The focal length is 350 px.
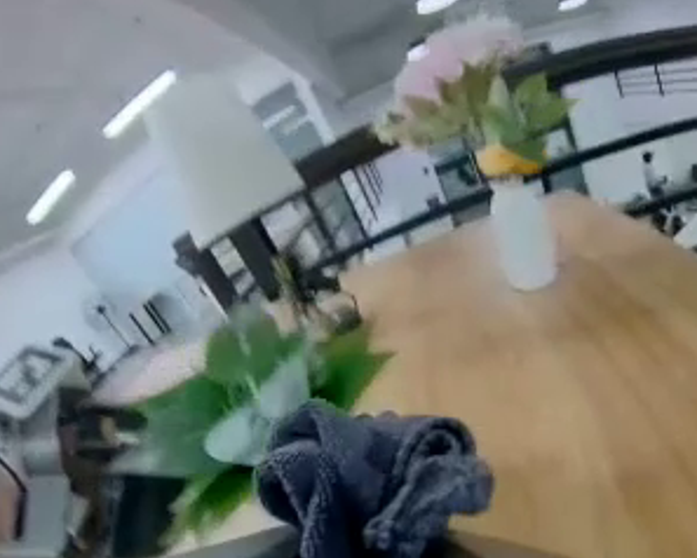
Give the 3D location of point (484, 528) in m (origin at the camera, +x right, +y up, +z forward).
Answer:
(0.083, -0.150, 0.172)

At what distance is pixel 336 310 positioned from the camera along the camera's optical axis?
515 millimetres

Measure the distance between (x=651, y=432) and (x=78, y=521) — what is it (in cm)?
37.8

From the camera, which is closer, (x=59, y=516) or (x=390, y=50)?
(x=59, y=516)

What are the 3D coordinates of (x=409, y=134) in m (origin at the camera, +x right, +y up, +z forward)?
(0.072, 0.179, 0.429)

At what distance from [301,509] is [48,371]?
0.247 m

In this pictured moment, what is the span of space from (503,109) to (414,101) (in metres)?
0.093

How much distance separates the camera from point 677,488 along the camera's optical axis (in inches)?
5.15

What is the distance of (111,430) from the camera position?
0.200 metres

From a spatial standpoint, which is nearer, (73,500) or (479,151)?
(73,500)

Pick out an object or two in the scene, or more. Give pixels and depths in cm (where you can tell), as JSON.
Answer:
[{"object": "cloth", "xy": [374, 500], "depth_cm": 7.8}, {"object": "plant", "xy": [238, 399]}]

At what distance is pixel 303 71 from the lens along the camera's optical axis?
3848 mm

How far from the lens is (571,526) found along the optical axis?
0.484 feet

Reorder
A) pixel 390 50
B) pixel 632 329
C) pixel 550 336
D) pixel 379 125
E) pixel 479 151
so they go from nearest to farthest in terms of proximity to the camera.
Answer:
pixel 632 329 < pixel 550 336 < pixel 479 151 < pixel 379 125 < pixel 390 50

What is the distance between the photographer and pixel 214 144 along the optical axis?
1.246 feet

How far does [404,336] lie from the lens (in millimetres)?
427

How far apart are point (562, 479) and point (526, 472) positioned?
0.024 metres

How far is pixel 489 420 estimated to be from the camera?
0.815 ft
